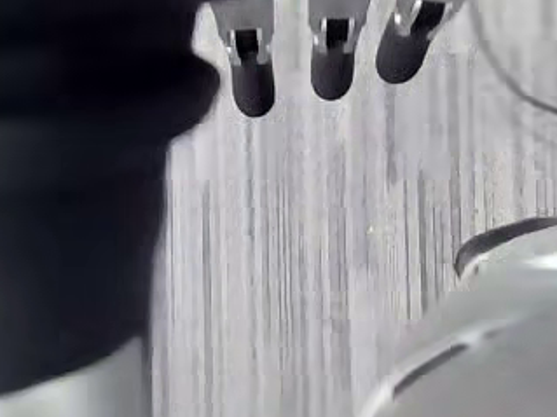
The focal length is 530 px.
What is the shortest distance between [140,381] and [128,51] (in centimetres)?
4.6

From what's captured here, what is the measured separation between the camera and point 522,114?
67.7cm

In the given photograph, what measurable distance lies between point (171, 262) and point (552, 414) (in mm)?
703

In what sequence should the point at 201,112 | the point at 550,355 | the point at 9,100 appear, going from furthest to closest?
1. the point at 550,355
2. the point at 201,112
3. the point at 9,100

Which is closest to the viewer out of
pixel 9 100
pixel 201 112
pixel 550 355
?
pixel 9 100

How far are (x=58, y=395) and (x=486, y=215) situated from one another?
69.1 cm

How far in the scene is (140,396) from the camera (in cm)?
7.4

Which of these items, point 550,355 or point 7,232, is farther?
point 550,355

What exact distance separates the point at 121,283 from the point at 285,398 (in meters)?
0.74

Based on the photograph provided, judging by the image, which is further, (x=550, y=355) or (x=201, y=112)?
(x=550, y=355)

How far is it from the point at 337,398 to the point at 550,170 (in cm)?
41.0

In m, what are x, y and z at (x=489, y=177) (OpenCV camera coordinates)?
(0.274, -0.041, 0.687)

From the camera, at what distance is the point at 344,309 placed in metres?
0.73

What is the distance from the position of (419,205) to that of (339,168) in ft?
0.39

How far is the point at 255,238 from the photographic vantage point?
773 millimetres

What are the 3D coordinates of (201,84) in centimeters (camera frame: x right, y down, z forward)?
(-0.9, -1.4, 6.1)

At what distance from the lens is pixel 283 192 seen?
76.2cm

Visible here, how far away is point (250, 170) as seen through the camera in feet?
2.55

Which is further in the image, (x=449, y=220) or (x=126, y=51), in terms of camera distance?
(x=449, y=220)

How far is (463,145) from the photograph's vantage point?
27.41 inches

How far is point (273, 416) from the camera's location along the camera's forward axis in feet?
2.48

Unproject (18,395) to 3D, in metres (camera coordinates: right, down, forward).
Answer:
(-0.030, 0.021, 0.060)

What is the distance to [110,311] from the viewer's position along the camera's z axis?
6.1 cm
